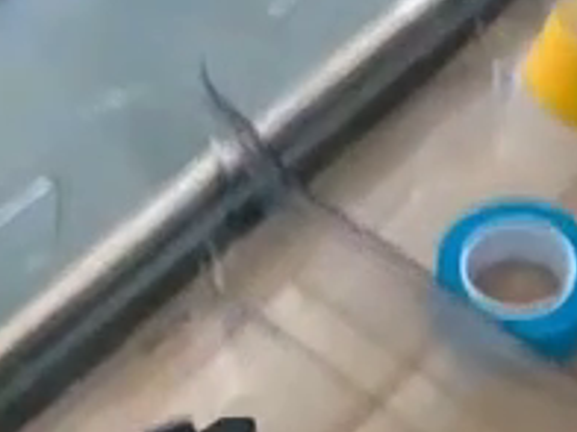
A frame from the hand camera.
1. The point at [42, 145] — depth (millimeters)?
1679 millimeters
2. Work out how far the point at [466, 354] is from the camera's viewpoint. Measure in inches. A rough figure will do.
14 inches
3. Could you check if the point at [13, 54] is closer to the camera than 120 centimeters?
no
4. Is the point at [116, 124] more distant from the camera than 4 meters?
no
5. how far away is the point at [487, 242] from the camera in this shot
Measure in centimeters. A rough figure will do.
36 centimeters
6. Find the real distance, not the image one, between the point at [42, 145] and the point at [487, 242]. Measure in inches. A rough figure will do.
56 inches
